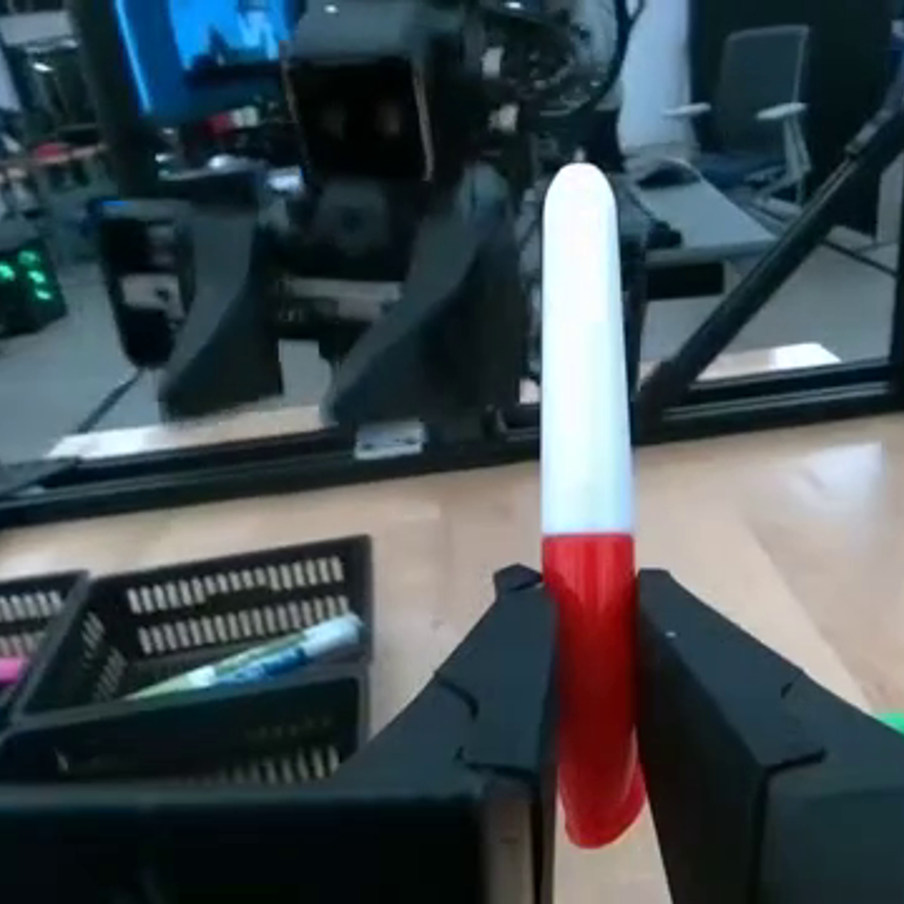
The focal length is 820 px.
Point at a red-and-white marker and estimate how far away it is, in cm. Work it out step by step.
Position in the image: (581, 505)
Opposite edges: (541, 508), (634, 503)
Size in pixels = √((634 - 541)² + (508 - 503)²) = 93 px
True size ≈ 1.2 cm
Depth = focal length · true size / size in pixels = 820 · 1.2 / 93 = 10.6 cm
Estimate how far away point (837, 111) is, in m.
3.466
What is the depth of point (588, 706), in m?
0.097
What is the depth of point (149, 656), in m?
0.442
